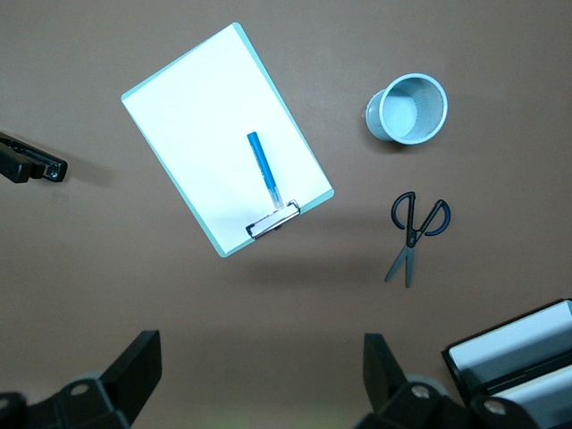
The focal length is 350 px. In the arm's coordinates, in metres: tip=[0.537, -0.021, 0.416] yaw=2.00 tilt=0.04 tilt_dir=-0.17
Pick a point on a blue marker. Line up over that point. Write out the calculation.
Blue marker: pixel (263, 168)
Spot straight below the gripper: (285, 214)
Gap right in the picture ≈ -0.035 m
Gap up in the picture ≈ 0.075 m
Picture right, in the arm's axes = (cos(yaw), sin(yaw)) = (cos(2.00), sin(2.00)) = (-0.416, 0.909)
Picture up, in the arm's axes = (-sin(yaw), cos(yaw)) = (-0.909, -0.416)
Move = gap right · picture right + gap up · picture up = -0.035 · (-0.416, 0.909) + 0.075 · (-0.909, -0.416) = (-0.054, -0.063) m
Goal = tip + move = (0.537, -0.021) + (-0.054, -0.063) = (0.483, -0.084) m
Length of the move = √((-0.054)² + (-0.063)²) = 0.083 m
Already lined up (within 0.02 m)? 0.083 ≥ 0.02, so no
